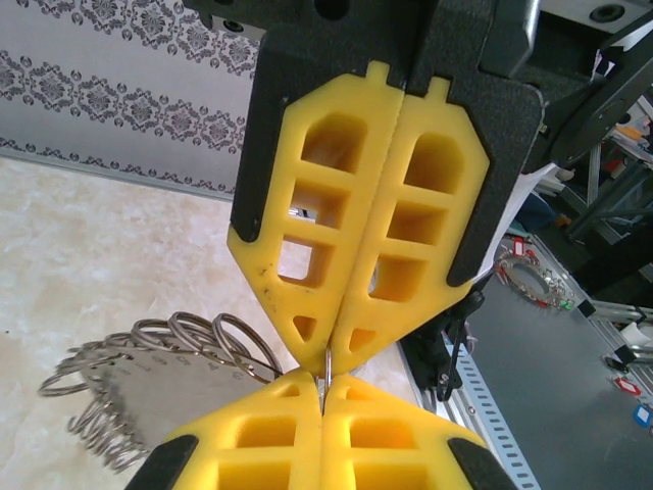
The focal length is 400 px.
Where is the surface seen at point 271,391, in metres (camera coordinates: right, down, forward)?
(-0.010, 0.029, 0.081)

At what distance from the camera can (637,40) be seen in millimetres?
281

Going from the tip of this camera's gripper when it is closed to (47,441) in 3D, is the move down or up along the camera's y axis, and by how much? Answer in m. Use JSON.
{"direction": "down", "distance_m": 0.123}

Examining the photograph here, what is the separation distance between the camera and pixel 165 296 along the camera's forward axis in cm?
47.1

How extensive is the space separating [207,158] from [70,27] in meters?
0.257

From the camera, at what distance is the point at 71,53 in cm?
55.0

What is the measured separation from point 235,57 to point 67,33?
8.71 inches

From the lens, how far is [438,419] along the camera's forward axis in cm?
7.1

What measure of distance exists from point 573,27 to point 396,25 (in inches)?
1.97

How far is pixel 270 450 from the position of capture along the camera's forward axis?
0.199 ft

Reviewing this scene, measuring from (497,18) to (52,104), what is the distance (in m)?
0.695

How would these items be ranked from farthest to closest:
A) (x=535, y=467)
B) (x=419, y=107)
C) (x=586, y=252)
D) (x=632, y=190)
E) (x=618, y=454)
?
(x=586, y=252)
(x=632, y=190)
(x=618, y=454)
(x=535, y=467)
(x=419, y=107)

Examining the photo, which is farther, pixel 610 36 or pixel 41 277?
pixel 41 277

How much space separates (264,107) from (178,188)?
2.067ft

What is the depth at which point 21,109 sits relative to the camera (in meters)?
0.585

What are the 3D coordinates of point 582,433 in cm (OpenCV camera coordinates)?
(37.5, 26.4, 56.6)

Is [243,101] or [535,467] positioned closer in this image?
[535,467]

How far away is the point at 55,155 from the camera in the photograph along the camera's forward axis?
639mm

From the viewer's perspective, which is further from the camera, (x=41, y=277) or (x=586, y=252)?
(x=586, y=252)

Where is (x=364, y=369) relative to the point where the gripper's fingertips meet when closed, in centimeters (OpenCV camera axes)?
(5.6, 11.7, 41.1)

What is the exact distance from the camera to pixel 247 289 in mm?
529

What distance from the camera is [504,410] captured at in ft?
1.779

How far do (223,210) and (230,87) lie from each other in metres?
0.192

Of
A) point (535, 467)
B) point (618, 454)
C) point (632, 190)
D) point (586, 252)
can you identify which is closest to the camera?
point (535, 467)

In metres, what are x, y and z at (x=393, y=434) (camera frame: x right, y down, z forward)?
(0.013, 0.034, 0.073)

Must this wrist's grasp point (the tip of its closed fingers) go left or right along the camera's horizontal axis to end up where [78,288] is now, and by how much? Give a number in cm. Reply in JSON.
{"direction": "left", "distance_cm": 26.5}

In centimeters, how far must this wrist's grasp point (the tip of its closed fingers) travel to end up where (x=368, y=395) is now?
1.7
